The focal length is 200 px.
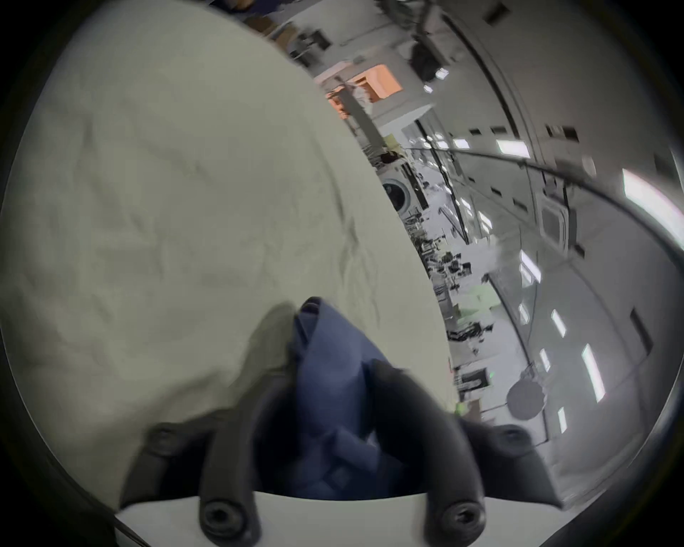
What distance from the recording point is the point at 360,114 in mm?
1576

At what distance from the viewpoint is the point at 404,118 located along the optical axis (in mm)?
5283

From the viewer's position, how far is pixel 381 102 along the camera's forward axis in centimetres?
483.3

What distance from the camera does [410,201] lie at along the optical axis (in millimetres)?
2076
